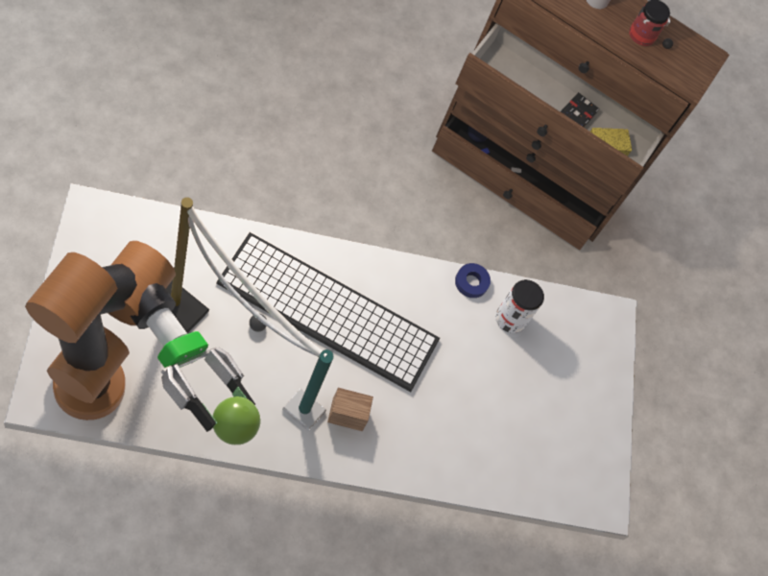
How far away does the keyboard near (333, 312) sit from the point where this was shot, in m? 2.44
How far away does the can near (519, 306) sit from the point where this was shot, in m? 2.41
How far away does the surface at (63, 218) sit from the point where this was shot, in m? 2.42
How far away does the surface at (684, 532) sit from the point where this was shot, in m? 3.34
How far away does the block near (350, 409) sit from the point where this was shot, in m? 2.31
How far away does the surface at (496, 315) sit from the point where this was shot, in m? 2.51
